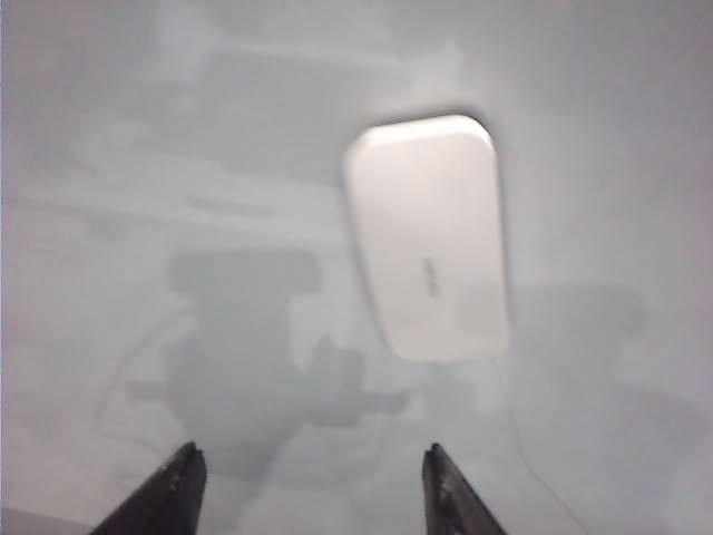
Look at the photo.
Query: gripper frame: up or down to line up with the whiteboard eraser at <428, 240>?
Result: down
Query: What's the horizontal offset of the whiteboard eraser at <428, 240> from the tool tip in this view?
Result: right by 36 millimeters
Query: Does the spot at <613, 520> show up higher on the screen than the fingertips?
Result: no
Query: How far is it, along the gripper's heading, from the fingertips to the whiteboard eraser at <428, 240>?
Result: 141 millimeters
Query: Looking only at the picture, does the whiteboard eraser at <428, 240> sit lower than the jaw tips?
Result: no
